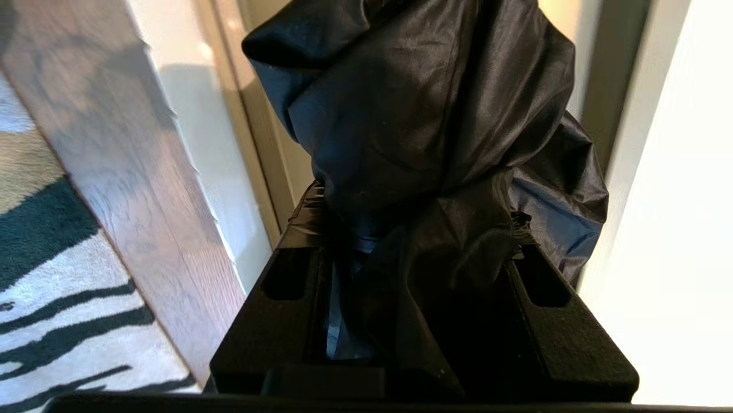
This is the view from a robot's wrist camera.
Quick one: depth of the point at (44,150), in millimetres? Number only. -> 467
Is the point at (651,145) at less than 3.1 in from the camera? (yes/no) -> No
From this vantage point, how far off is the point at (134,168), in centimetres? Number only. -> 51.0
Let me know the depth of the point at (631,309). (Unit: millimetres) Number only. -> 258
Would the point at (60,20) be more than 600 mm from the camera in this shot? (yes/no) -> No
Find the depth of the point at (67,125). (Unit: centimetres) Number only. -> 46.2
